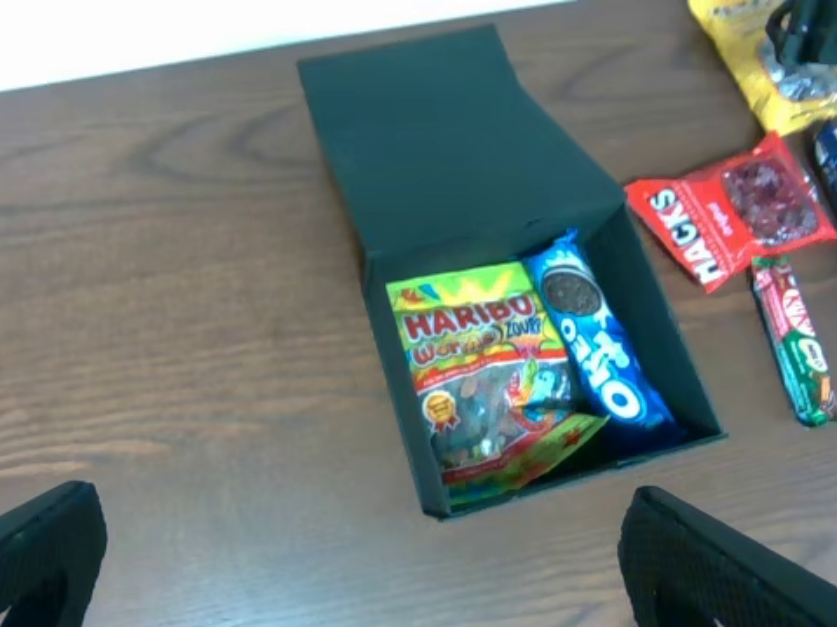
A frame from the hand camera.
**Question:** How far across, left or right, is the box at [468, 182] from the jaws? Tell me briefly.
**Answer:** Probably 0.09 metres to the right.

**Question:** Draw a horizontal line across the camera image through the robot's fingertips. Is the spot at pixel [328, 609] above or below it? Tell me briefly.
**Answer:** The spot at pixel [328, 609] appears below the robot's fingertips in the camera image.

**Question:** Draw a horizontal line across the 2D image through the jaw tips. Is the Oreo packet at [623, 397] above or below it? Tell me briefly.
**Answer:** In the 2D image, the Oreo packet at [623, 397] is above the jaw tips.

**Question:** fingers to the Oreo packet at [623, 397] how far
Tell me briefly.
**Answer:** approx 0.37 metres

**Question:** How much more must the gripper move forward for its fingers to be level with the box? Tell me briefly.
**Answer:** About 0.37 metres along the axis.

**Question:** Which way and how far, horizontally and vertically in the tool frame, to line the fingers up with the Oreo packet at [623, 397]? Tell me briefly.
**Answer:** Move 0.19 metres to the right and 0.17 metres down.

